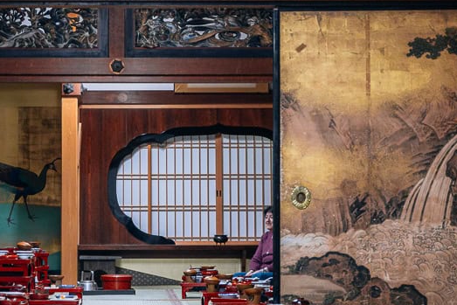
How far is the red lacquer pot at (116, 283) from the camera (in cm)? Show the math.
Endpoints: (101, 282), (131, 282)
Physical size ≈ 29.8 cm
Size in pixels = 131 − 101 = 30 px
Focal length ≈ 1040 px
Depth = focal length × physical size ÷ size in pixels = 1040 × 29.8 ÷ 30 = 1033.1 cm
